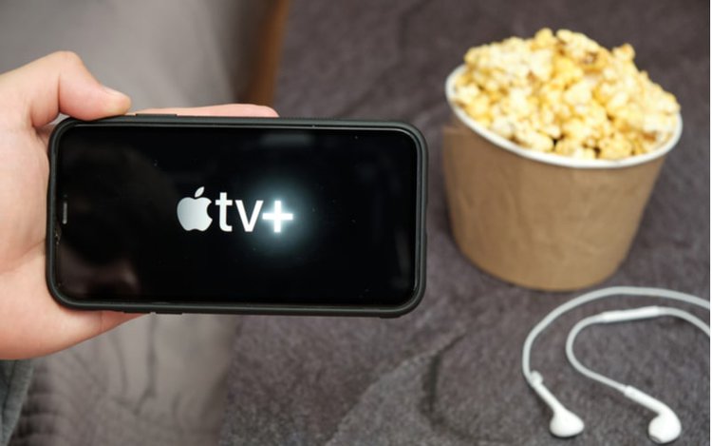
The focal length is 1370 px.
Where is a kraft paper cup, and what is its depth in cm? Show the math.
Pixel: (541, 206)
Opposite edges: (446, 180), (636, 229)
Apparent size = sqrt((636 - 446)**2 + (229 - 180)**2) = 196 px
True size ~ 11.0 cm
Depth = focal length * true size / apparent size = 1370 * 11.0 / 196 = 76.9 cm
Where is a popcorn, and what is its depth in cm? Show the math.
Pixel: (566, 97)
Opposite edges: (461, 74), (676, 120)
Apparent size = sqrt((676 - 461)**2 + (120 - 74)**2) = 220 px
True size ~ 11.9 cm
Depth = focal length * true size / apparent size = 1370 * 11.9 / 220 = 74.1 cm
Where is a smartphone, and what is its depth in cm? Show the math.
Pixel: (237, 215)
Opposite edges: (49, 212), (422, 218)
Apparent size = sqrt((422 - 49)**2 + (218 - 212)**2) = 373 px
True size ~ 16.1 cm
Depth = focal length * true size / apparent size = 1370 * 16.1 / 373 = 59.1 cm
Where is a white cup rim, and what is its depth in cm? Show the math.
Pixel: (552, 155)
Opposite edges: (453, 111), (665, 153)
Apparent size = sqrt((665 - 453)**2 + (153 - 111)**2) = 216 px
True size ~ 11.7 cm
Depth = focal length * true size / apparent size = 1370 * 11.7 / 216 = 74.2 cm
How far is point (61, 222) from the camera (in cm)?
59.1
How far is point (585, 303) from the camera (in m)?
0.792
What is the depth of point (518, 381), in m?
0.729
